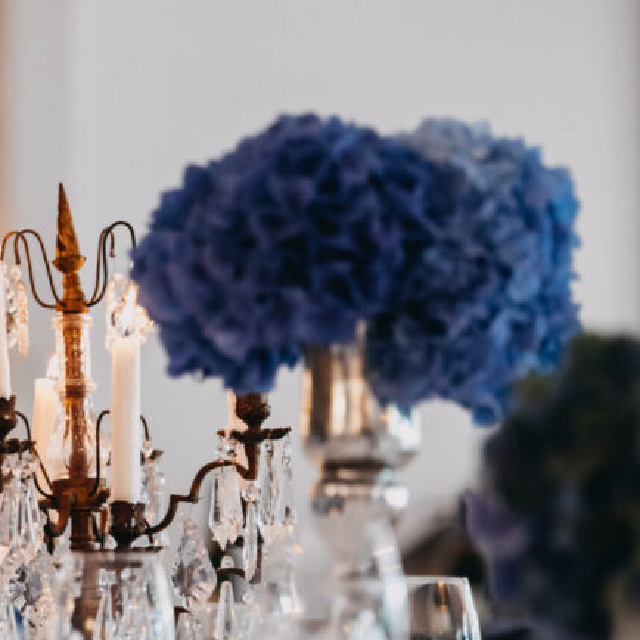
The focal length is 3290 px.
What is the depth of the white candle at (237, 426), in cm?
261.3
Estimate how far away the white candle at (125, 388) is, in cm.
248.8
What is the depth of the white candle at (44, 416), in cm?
273.7
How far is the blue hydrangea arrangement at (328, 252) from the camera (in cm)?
224.8
